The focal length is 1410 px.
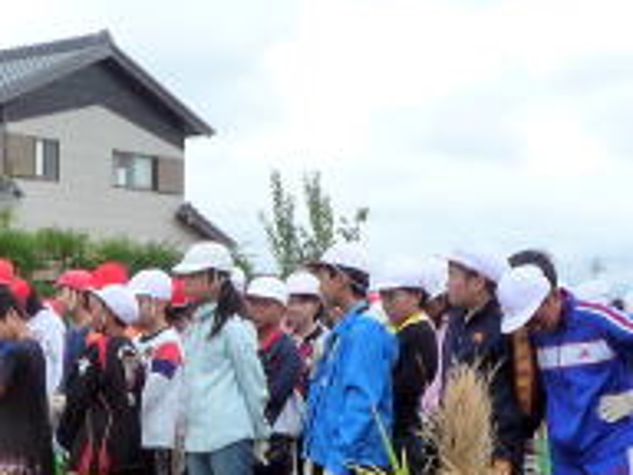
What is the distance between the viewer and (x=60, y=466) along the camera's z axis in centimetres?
724

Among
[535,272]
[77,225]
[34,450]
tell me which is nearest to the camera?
[535,272]

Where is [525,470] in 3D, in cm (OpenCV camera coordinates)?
(78, 88, 550)

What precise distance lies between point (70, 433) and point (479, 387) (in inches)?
111

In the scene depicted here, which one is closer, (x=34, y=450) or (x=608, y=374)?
(x=608, y=374)

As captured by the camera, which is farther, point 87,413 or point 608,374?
point 87,413

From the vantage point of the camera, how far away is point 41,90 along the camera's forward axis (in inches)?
1220

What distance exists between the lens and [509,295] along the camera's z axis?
16.3 ft

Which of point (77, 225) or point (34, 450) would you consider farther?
point (77, 225)

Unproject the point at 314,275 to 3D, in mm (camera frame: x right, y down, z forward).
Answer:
(-20, 203, 7580)

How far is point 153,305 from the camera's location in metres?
7.24

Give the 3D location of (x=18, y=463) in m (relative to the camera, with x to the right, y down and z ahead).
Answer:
(-1.40, 1.06, 6.49)

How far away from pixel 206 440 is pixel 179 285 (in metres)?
1.54

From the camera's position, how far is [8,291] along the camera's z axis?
21.8 ft

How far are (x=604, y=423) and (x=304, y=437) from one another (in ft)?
5.85

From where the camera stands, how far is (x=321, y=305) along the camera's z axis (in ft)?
26.7

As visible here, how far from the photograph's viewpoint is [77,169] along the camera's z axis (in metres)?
31.9

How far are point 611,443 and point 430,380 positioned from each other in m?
1.06

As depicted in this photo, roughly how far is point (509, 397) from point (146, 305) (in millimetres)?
2508

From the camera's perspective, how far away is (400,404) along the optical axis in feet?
19.2

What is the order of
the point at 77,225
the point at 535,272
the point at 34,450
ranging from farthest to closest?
1. the point at 77,225
2. the point at 34,450
3. the point at 535,272

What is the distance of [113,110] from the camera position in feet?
109

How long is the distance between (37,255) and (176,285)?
17.1 metres
